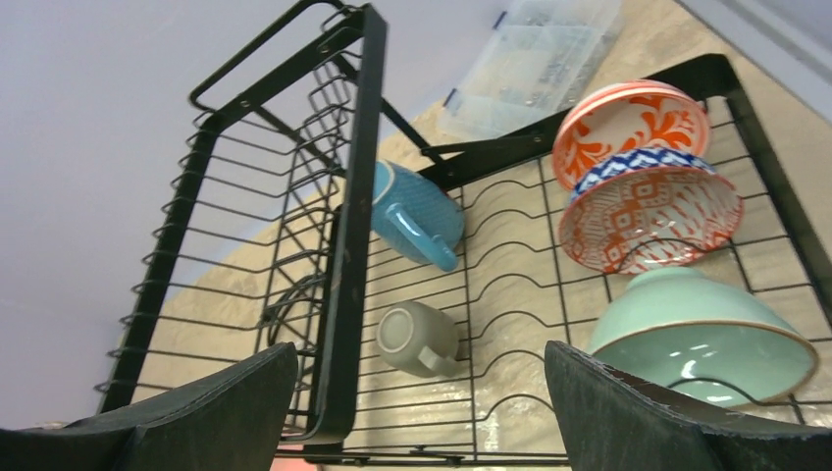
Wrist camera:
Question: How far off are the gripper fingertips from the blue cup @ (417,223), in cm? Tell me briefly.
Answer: Approximately 25.8 centimeters.

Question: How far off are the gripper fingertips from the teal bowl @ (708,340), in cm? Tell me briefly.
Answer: Approximately 22.9 centimeters.

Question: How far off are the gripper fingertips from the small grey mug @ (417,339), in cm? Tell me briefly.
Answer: Approximately 21.9 centimeters.

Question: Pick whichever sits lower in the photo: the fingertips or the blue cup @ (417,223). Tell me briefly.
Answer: The fingertips are lower in the photo.

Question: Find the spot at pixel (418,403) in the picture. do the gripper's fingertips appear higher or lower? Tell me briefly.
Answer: The gripper's fingertips are higher in the picture.

